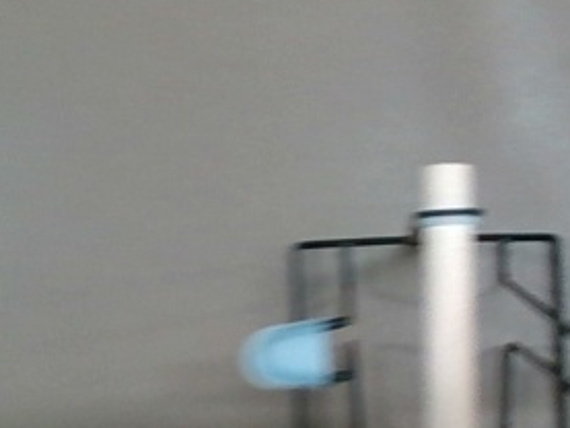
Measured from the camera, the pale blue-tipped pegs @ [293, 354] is 279 mm away.
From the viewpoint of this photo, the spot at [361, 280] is 398 mm away.
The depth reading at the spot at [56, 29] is 430 mm.
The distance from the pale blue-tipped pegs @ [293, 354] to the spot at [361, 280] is 125 mm.
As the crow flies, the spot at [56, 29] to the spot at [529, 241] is 268 mm.
